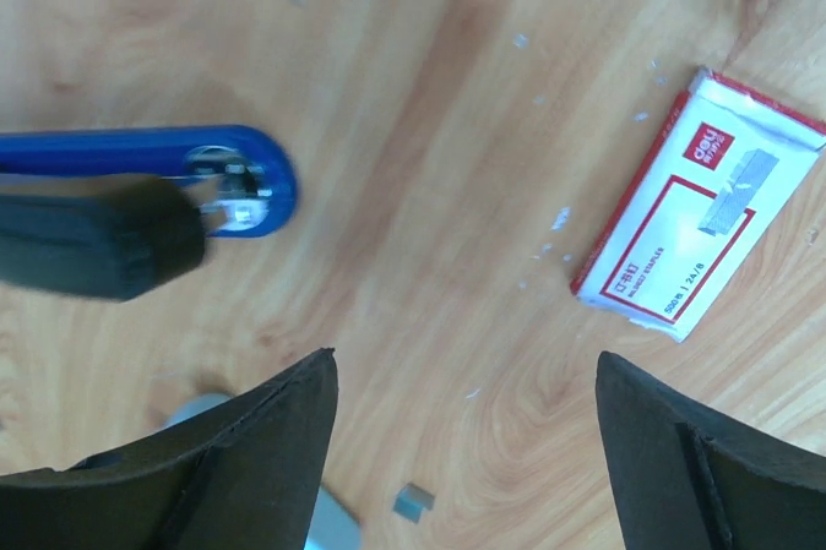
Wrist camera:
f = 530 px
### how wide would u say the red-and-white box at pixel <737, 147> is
0.040 metres

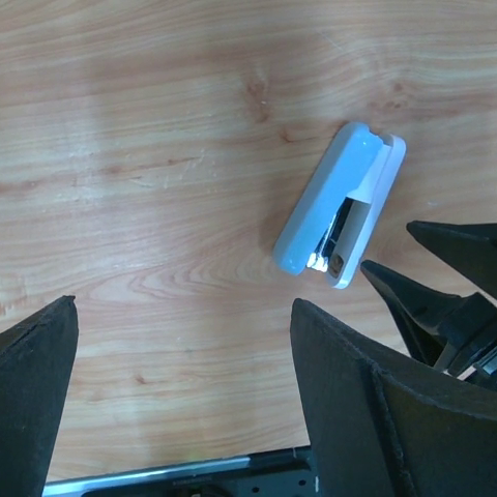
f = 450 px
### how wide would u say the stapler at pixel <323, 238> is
0.049 metres

